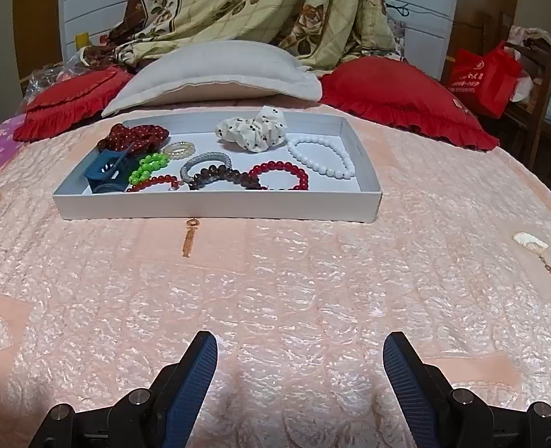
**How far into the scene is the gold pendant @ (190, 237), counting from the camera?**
24.8 cm

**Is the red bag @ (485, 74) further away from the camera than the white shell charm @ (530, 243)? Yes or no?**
yes

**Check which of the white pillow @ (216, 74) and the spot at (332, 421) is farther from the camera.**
the white pillow @ (216, 74)

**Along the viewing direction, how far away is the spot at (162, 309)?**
19.0 cm

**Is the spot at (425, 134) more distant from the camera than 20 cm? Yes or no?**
yes

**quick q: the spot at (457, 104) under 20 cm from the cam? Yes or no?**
no

